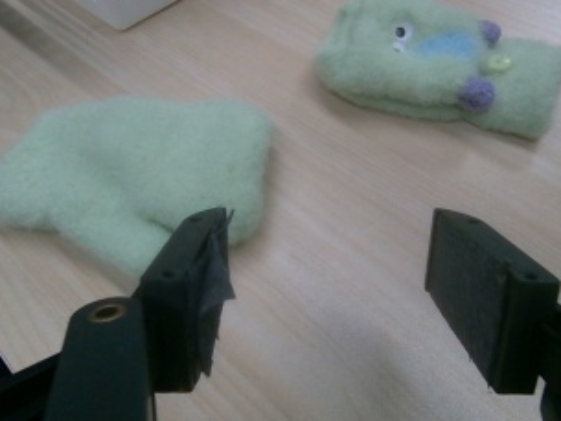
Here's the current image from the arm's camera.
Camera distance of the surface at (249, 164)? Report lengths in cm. I'd estimate 15.4 centimeters.
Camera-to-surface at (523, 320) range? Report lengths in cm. 6.8 centimeters.
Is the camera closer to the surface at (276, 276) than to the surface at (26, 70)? Yes
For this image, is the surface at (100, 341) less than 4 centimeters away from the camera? No
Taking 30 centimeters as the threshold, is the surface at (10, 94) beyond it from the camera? No
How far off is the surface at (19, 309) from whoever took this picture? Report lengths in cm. 14.8 centimeters, roughly.
